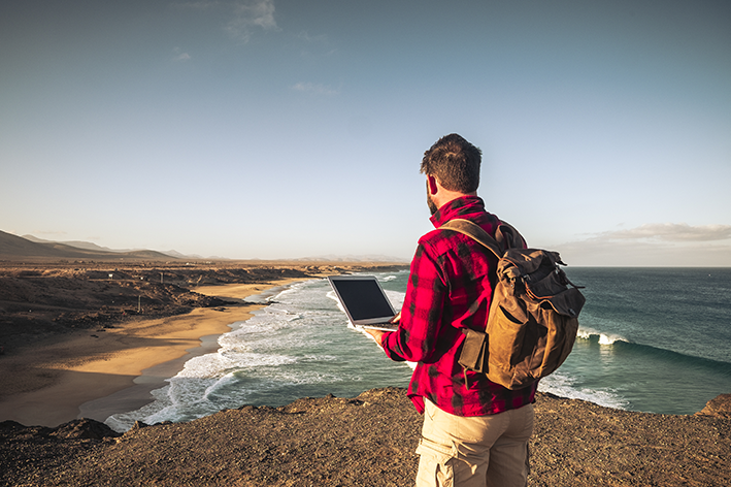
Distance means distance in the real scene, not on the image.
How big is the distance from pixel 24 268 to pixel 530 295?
7025cm

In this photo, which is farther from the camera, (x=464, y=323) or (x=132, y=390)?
(x=132, y=390)

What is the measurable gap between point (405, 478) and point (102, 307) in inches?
1038

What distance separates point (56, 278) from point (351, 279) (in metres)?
33.4

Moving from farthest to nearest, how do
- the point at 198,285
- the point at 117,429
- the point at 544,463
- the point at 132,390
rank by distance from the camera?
the point at 198,285 > the point at 132,390 > the point at 117,429 > the point at 544,463

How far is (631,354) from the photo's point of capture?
63.8 ft

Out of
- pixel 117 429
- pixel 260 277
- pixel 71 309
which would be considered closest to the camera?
pixel 117 429

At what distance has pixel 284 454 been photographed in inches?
200

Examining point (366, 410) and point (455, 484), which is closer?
point (455, 484)

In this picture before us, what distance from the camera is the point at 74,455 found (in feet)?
16.6

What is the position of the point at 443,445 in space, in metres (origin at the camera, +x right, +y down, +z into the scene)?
(0.35, 0.89, 1.73)

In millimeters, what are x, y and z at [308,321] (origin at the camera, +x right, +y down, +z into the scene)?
(-3603, 4967, 24707)

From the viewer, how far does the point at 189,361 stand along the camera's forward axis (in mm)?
14676

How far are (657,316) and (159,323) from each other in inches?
1547

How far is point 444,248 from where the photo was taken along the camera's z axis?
162 cm

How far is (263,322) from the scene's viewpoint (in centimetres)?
2404

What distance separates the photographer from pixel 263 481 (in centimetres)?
438

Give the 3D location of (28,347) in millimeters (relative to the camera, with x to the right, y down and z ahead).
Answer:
(-13172, 4064, 15048)

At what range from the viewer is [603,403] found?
1149 cm

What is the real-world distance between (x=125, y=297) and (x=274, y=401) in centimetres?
2327

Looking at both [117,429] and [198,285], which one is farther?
[198,285]

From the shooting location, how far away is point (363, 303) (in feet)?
7.90

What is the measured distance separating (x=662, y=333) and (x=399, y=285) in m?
46.1
